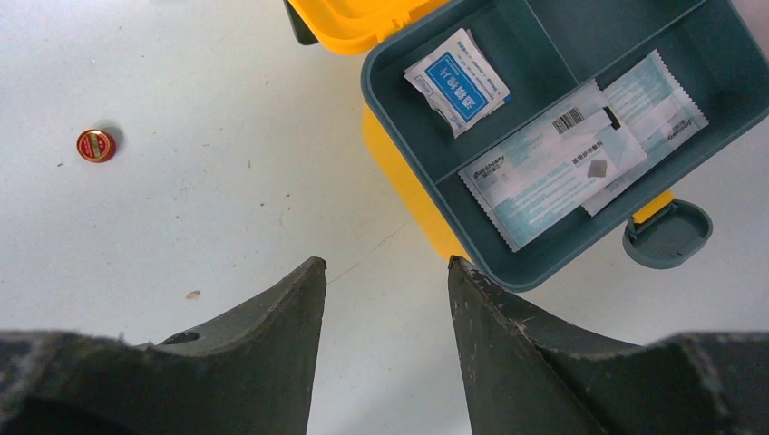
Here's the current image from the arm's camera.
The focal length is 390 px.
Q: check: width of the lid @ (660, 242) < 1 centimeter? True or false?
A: False
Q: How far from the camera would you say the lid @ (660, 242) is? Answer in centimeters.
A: Around 22.5 centimeters
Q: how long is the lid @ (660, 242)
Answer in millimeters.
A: Around 49 millimeters
